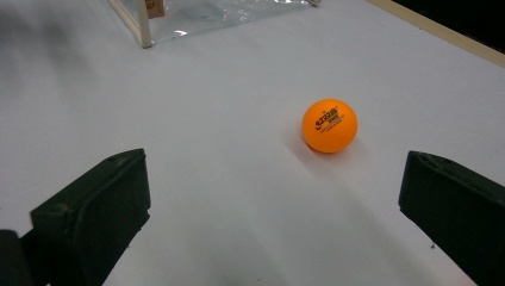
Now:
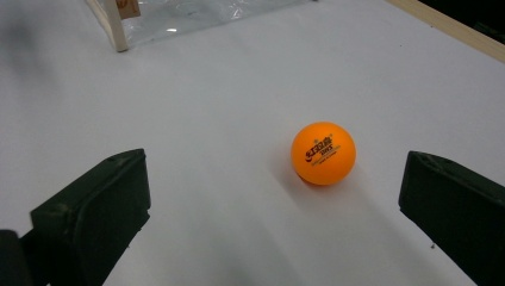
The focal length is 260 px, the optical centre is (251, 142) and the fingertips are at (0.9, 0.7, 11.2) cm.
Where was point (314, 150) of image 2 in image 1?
[323, 119]
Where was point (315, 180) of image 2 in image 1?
[322, 147]
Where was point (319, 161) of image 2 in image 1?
[327, 128]
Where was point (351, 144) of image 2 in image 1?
[354, 115]
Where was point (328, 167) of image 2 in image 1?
[334, 134]
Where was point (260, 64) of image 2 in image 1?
[269, 59]
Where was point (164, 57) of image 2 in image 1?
[185, 52]
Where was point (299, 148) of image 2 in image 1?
[309, 119]
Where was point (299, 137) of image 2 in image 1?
[309, 111]
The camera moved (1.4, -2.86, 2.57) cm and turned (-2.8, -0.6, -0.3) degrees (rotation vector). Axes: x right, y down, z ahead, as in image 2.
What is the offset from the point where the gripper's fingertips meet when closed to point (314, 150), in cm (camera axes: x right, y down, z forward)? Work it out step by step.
Same point in image 1: (323, 119)
Lens distortion: small
Corrected for the turn = (323, 119) rotated by (2.8, 0.6, 0.3) degrees = (327, 106)
Disparity in y = 106 - 150 = -44 px
Pixels from centre = 106 - 142 = -36 px
Depth = (focal length * move down - pixels from centre * move ahead) / disparity = (260 * (-2.86) - (-36) * 2.57) / (-44) = (-743.6 - (-92.52)) / (-44) = -651.08 / (-44) = 14.8 cm
Right of the camera = (x - centre x) * depth / focal length = (314 - 251) * 14.8 / 260 = 3.6 cm
Down from the camera = (y - centre y) * depth / focal length = (150 - 142) * 14.8 / 260 = 0.5 cm
From the fingertips = (right, down, depth) - fingertips = (3.6, 0.5, 14.8) - (0.9, 0.7, 11.2) = (2.7, -0.2, 3.6) cm
Would closing now pinch that exact spot? no
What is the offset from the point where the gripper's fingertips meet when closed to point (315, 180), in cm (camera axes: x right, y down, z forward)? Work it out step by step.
Same point in image 1: (322, 147)
Lens distortion: small
Corrected for the turn = (322, 147) rotated by (2.8, 0.6, 0.3) degrees = (325, 135)
Disparity in y = 135 - 180 = -45 px
Pixels from centre = 135 - 142 = -7 px
Depth = (focal length * move down - pixels from centre * move ahead) / disparity = (260 * (-2.86) - (-7) * 2.57) / (-45) = (-743.6 - (-17.99)) / (-45) = -725.61 / (-45) = 16.1 cm
Right of the camera = (x - centre x) * depth / focal length = (315 - 251) * 16.1 / 260 = 4.0 cm
Down from the camera = (y - centre y) * depth / focal length = (180 - 142) * 16.1 / 260 = 2.4 cm
From the fingertips = (right, down, depth) - fingertips = (4.0, 2.4, 16.1) - (0.9, 0.7, 11.2) = (3.1, 1.7, 4.9) cm
Would closing now pinch that exact spot? no
